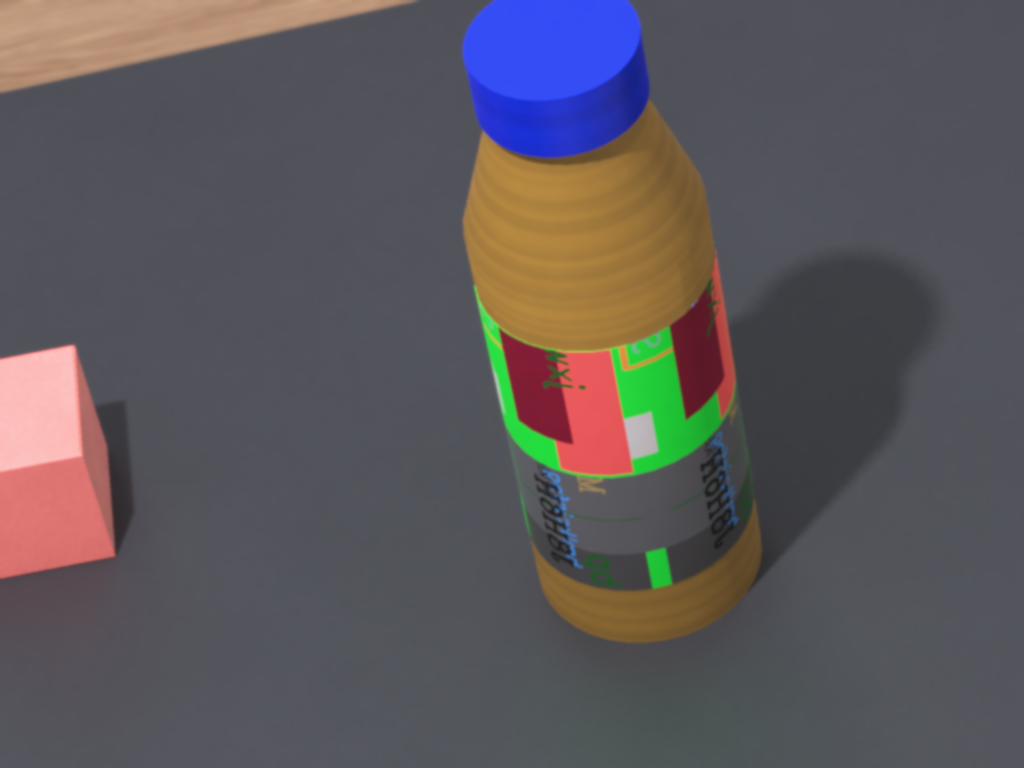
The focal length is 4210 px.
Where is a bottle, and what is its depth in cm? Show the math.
Position in the image: (605, 325)
Edge pixels: (485, 336), (722, 295)
Apparent size = √((722 - 485)² + (336 - 295)²) = 241 px
Real size ≈ 4.2 cm
Depth = focal length × real size / apparent size = 4210 × 4.2 / 241 = 73.4 cm
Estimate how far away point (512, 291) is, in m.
0.724
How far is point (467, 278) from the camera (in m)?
0.859
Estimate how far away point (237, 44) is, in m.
0.920
